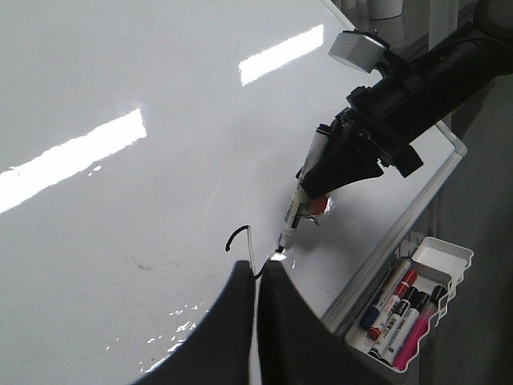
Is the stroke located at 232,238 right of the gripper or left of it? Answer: left
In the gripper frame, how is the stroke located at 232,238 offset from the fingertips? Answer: left: 2.0 cm, then down: 11.8 cm, then forward: 23.9 cm
